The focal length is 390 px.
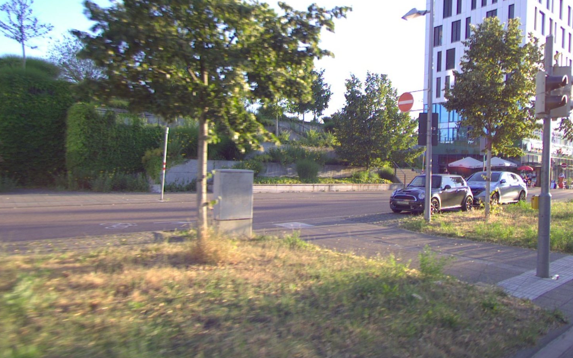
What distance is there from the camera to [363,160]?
2631 cm

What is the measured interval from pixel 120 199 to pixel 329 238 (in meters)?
9.59

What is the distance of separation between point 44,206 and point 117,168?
8088 millimetres

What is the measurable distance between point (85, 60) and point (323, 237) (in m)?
5.91

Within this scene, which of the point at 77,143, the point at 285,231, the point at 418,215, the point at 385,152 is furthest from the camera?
the point at 385,152

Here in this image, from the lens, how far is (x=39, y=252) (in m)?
6.53

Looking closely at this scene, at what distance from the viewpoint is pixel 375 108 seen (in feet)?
89.5

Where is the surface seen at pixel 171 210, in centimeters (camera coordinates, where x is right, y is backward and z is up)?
(-370, -1298, -98)

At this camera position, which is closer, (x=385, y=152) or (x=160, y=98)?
(x=160, y=98)

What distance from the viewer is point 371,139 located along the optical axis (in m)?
25.3

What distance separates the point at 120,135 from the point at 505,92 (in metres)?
17.8

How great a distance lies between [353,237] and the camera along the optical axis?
8.93 m

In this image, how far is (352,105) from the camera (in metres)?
27.3

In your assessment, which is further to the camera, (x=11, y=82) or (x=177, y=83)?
(x=11, y=82)

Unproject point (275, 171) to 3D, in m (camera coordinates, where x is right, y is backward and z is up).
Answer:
(-0.65, -24.75, 0.45)

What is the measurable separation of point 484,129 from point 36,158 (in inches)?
845

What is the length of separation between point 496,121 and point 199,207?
35.5 ft

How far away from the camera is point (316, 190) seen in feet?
75.7

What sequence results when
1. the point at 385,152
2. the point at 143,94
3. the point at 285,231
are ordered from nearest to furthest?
the point at 143,94, the point at 285,231, the point at 385,152

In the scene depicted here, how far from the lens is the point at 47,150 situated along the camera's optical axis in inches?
855

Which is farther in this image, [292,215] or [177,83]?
[292,215]

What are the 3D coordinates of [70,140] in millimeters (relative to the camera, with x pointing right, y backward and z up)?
(-10721, -20209, 1868)

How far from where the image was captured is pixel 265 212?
13239 mm
